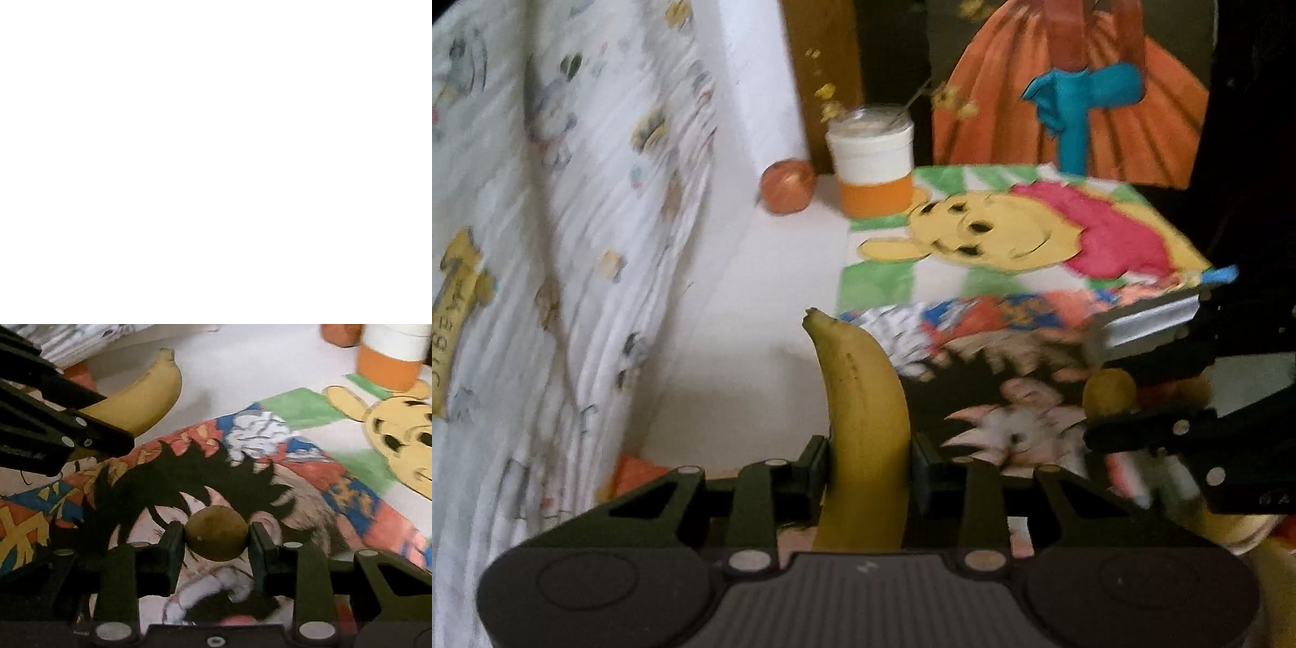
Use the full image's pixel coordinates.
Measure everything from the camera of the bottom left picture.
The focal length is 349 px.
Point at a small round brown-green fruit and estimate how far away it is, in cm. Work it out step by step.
Pixel: (217, 533)
Edge pixels: (216, 505), (216, 561)
Apparent size = 561 - 505 = 56 px
True size ≈ 2.3 cm
Distance = focal length × true size / apparent size = 349 × 2.3 / 56 = 14.3 cm
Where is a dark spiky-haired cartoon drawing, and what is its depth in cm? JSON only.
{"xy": [212, 472], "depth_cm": 26.5}
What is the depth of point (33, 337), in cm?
28.1
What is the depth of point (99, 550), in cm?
21.0
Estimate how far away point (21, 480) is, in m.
0.255
